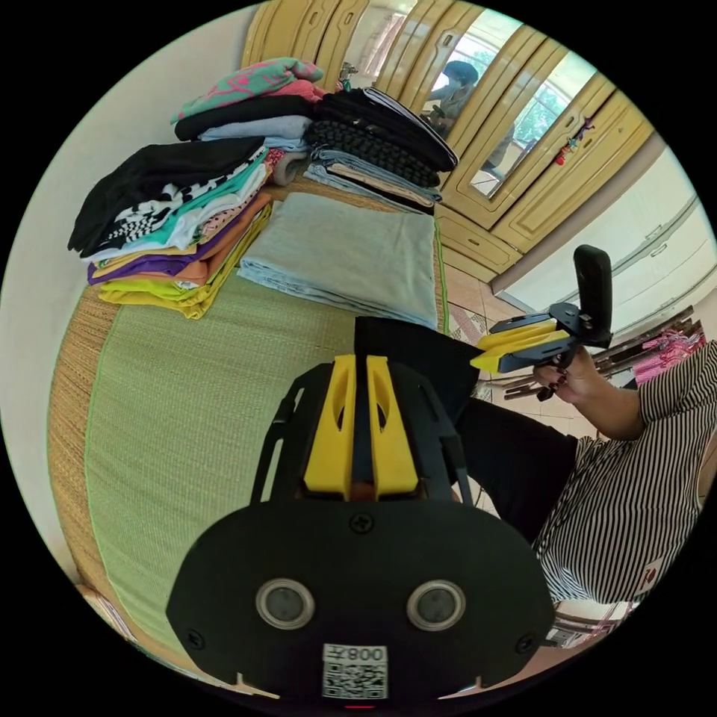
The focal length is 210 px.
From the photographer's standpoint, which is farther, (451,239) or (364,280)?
(451,239)

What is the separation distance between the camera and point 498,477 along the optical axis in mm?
401

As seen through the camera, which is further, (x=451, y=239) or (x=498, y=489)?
(x=451, y=239)

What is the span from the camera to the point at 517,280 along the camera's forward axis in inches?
57.62

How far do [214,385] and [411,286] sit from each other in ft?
1.708

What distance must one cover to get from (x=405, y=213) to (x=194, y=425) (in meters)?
0.835

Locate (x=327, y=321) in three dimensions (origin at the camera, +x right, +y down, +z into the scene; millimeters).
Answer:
(-77, -103, 477)

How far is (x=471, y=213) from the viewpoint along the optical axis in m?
1.108

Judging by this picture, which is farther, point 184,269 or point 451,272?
point 451,272

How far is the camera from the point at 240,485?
1.127 feet

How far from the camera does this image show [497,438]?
0.424 meters

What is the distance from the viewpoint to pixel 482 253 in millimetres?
1443

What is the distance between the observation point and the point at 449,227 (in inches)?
50.15

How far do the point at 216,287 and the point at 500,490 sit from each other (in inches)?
33.86

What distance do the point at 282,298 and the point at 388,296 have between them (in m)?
0.250

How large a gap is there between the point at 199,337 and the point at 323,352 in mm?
296

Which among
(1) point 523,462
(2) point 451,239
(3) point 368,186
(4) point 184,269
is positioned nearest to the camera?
(4) point 184,269

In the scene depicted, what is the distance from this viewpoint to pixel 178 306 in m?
0.376

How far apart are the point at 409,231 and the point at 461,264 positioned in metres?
1.372

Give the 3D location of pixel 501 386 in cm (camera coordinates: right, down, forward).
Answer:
(106.6, 15.6, 137.7)

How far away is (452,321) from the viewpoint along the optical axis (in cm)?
146.4

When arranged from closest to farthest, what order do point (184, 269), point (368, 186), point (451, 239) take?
point (184, 269)
point (368, 186)
point (451, 239)

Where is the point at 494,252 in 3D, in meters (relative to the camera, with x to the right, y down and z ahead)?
(1.109, -0.945, 1.387)
